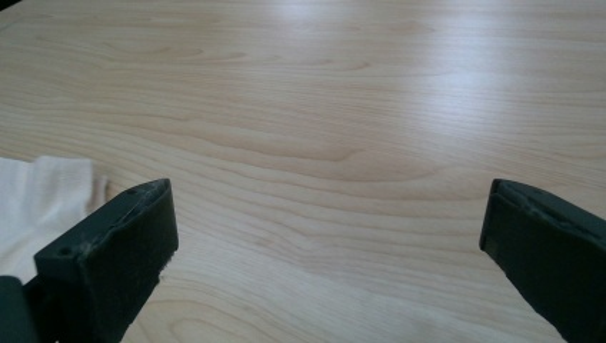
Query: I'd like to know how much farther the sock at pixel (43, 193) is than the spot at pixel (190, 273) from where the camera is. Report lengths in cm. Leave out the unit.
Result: 5
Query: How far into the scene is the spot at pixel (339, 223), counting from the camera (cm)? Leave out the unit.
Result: 17
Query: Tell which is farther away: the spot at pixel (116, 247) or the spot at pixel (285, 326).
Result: spot at pixel (285, 326)
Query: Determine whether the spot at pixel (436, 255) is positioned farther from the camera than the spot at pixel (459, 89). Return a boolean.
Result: false
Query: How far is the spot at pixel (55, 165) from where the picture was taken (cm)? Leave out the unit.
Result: 23
